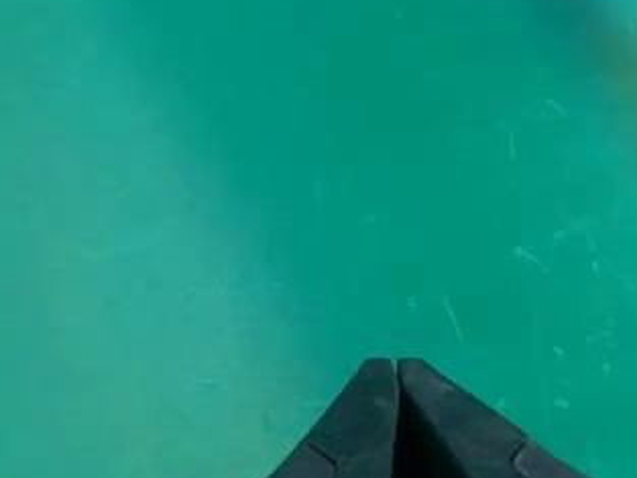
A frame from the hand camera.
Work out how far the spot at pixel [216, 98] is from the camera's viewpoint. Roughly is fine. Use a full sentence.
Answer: The depth of the spot at pixel [216, 98] is 29 cm.
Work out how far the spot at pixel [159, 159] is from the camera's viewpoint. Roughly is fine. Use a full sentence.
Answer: The depth of the spot at pixel [159, 159] is 27 cm.
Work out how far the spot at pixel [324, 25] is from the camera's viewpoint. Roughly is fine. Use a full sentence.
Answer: The depth of the spot at pixel [324, 25] is 32 cm.
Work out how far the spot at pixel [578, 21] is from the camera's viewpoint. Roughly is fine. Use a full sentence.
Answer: The depth of the spot at pixel [578, 21] is 32 cm.
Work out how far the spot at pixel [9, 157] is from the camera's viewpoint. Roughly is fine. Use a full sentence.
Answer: The depth of the spot at pixel [9, 157] is 28 cm.
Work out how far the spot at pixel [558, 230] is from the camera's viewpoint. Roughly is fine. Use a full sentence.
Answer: The depth of the spot at pixel [558, 230] is 25 cm.
